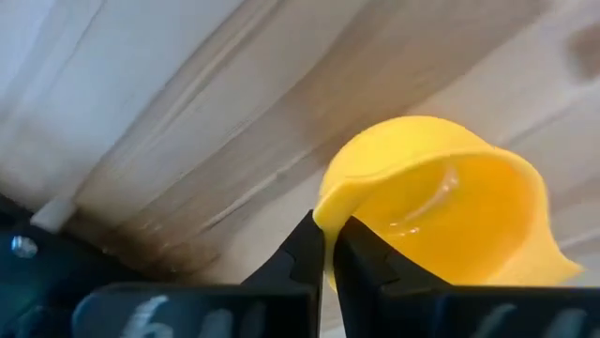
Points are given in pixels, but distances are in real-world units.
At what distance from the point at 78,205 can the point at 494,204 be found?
0.614ft

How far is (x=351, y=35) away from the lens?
4.03 inches

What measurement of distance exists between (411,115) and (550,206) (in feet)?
0.29

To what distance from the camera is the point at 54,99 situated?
0.12m

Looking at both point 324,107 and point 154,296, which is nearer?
point 154,296

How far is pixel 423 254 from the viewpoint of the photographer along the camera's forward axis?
0.13m

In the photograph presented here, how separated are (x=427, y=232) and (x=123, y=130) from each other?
0.14m

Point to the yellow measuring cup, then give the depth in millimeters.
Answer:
[441,204], 127 millimeters

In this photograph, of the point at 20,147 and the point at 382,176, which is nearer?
the point at 382,176

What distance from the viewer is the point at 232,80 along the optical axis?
0.11m

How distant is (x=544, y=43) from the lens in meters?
0.10

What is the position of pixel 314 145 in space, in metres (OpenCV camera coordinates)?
(0.005, -0.011, 0.127)

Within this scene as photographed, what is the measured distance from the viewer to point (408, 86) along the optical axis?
0.11 metres

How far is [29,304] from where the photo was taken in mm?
142

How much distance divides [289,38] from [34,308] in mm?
170

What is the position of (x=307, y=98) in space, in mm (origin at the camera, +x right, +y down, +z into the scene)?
(2, -28, 115)

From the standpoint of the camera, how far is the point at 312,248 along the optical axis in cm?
7.4

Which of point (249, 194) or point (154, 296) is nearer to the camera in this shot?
point (154, 296)
